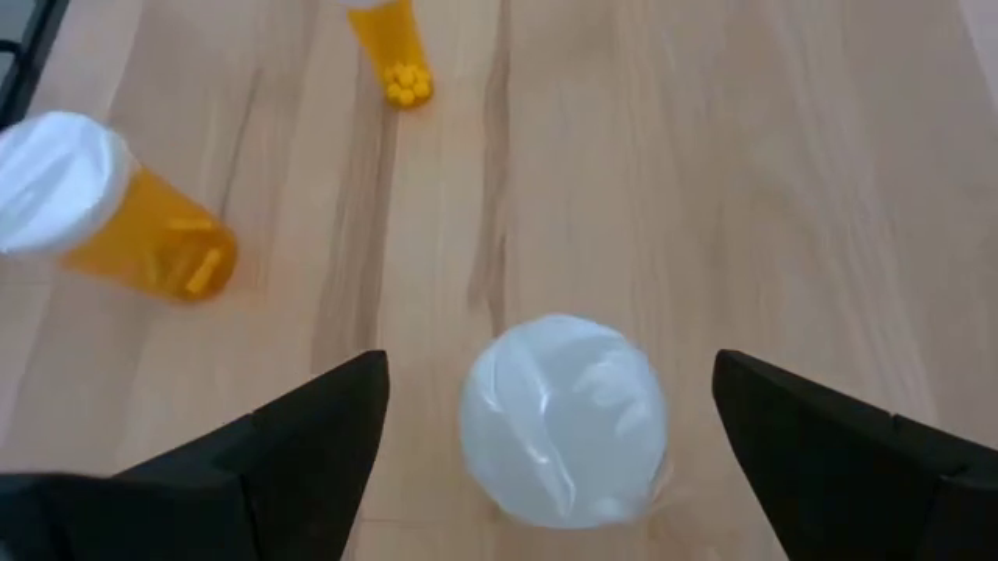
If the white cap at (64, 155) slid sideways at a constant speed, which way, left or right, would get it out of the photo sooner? Left
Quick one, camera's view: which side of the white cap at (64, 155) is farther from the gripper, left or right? Left
